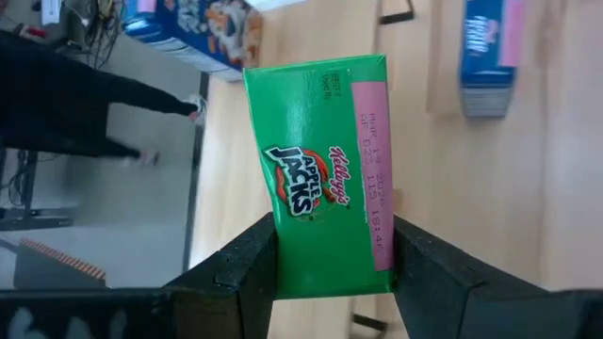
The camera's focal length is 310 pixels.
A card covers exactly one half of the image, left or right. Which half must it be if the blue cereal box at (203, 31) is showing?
right
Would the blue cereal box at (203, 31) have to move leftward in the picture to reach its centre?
no
